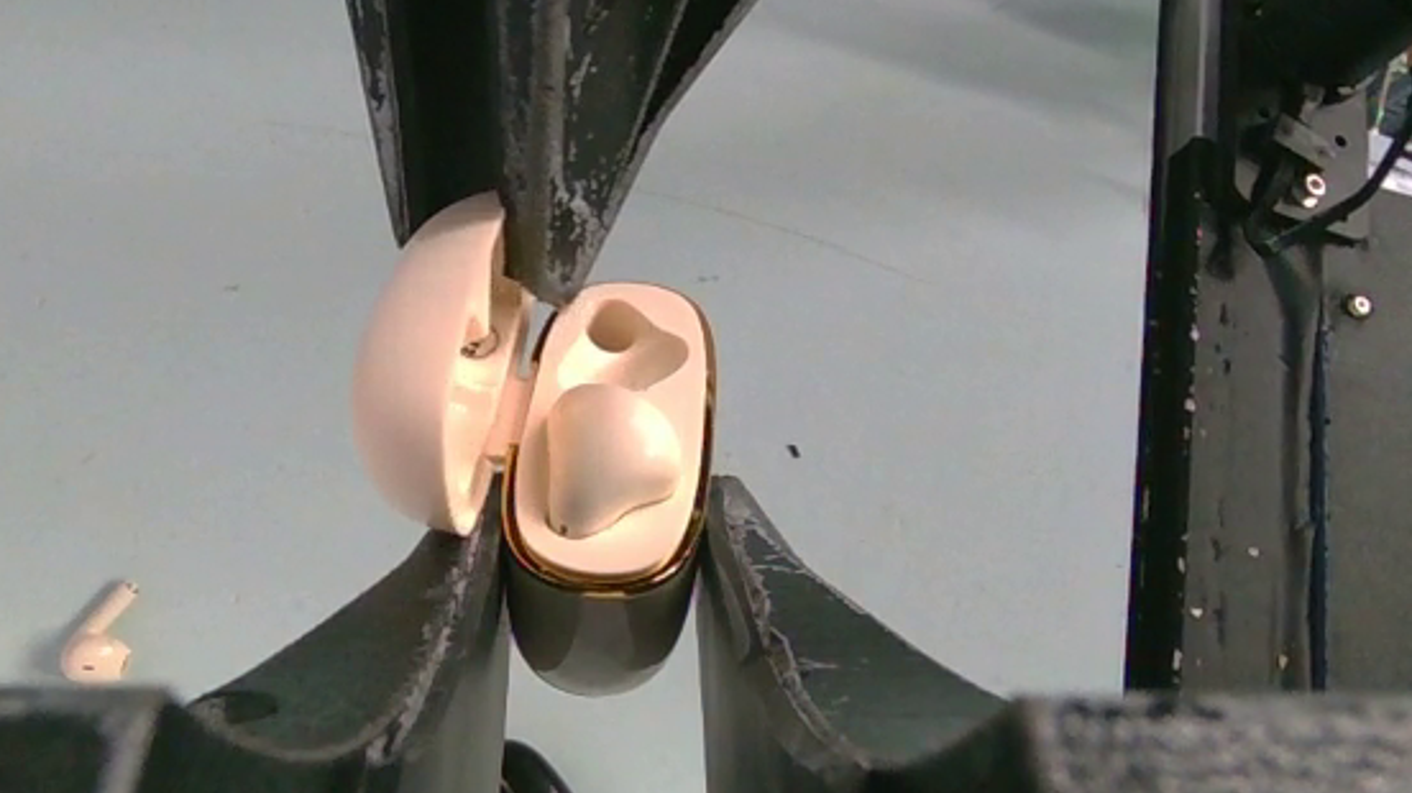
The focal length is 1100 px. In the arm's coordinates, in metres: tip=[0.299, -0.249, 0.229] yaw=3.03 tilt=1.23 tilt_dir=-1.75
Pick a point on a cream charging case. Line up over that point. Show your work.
Cream charging case: pixel (569, 420)
Going straight down, the gripper lands at: (615, 505)
Error right in the image ≈ -0.010 m
Error up in the image ≈ 0.002 m
Image right, in the arm's axes = (cos(yaw), sin(yaw)) = (cos(3.03), sin(3.03)) = (-0.994, 0.111)
Image up, in the arm's axes = (-sin(yaw), cos(yaw)) = (-0.111, -0.994)
Move = error right × image right + error up × image up = -0.010 × (-0.994, 0.111) + 0.002 × (-0.111, -0.994) = (0.010, -0.003) m
Goal = tip + move = (0.299, -0.249) + (0.010, -0.003) = (0.309, -0.252) m
Distance to move = √(0.010² + (-0.003)²) = 0.010 m
Lined up before moving (within 0.02 m)? 0.010 < 0.02, so yes
